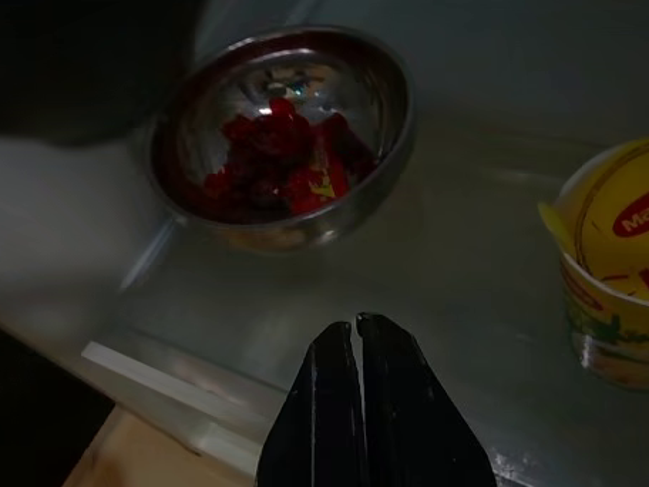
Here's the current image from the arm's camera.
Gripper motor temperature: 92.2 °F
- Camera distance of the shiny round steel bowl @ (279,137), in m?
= 0.400
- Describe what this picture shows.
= A dim view of a glassy shelf holding a shiny metal bowl of red items and a yellow-lidded cup, with a black gripper pointing in from the bottom.
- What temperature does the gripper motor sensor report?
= 92.2 °F
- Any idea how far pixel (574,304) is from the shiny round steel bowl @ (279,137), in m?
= 0.221
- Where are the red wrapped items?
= In the metal bowl
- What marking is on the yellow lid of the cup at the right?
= It has a red oval logo with pale lettering, partly cut off by the photo's edge.
